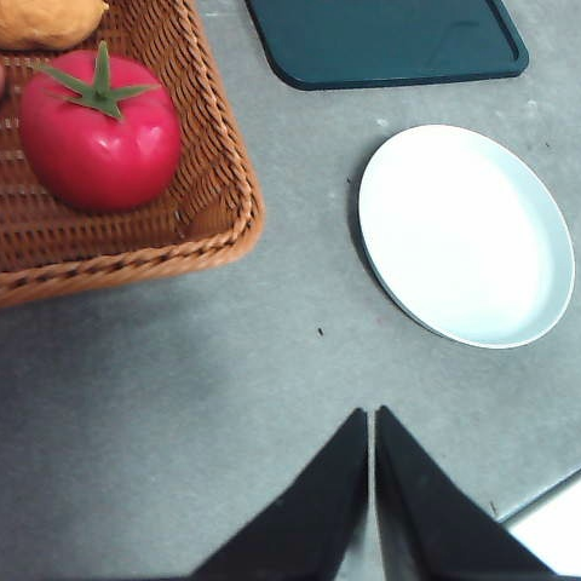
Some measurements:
<question>In the direction the fingers point, how far is the tomato ahead of the jaws?</question>
<answer>6.7 inches</answer>
<question>In the direction the fingers point, how far is the wicker basket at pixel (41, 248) ahead of the jaws?</question>
<answer>7.4 inches</answer>
<question>how much to move the arm left or right and up or down so it lines up with the tomato</question>
<answer>left: 5.2 inches and up: 2.2 inches</answer>
<question>Which direction and how far sideways to align the fingertips with the wicker basket?</question>
<answer>left: 7.2 inches</answer>
